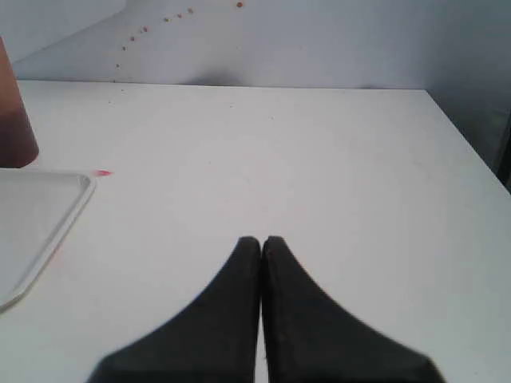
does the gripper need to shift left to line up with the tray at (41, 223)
Yes.
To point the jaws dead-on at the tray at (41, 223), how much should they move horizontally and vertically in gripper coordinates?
21.2 cm to the left and 11.0 cm down.
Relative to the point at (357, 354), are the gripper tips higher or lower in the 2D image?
Higher.
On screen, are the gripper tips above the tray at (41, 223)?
No.
